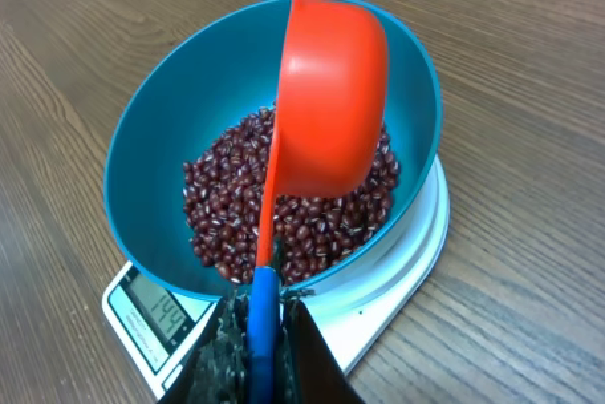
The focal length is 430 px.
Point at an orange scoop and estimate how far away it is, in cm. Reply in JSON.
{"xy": [333, 77], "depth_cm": 11.3}
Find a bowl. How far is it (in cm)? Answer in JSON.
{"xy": [208, 84], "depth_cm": 26.9}
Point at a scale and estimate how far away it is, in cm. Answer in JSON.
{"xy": [159, 318], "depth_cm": 26.6}
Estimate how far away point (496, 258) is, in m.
0.233
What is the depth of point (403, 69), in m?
0.213
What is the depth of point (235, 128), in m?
0.282
